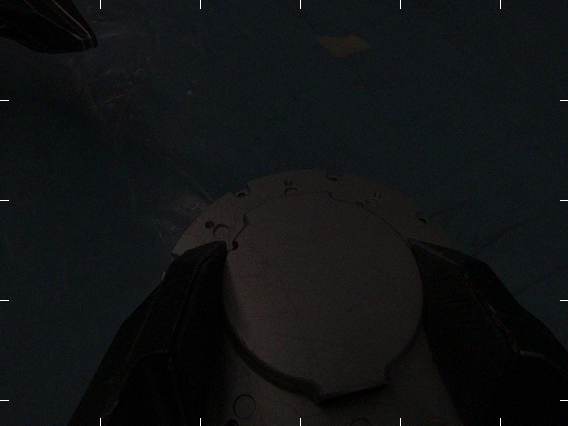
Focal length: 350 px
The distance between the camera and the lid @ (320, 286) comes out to 9.1 centimeters.
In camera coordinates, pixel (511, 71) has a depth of 19.5 centimeters.
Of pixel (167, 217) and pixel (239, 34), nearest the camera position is pixel (167, 217).
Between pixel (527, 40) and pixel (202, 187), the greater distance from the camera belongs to pixel (527, 40).
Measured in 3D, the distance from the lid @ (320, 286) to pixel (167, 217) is 9.3 centimeters.
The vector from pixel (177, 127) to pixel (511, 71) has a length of 18.9 centimeters.
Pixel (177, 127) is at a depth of 18.6 centimeters.
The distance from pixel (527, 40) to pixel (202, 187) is 21.1 centimeters.
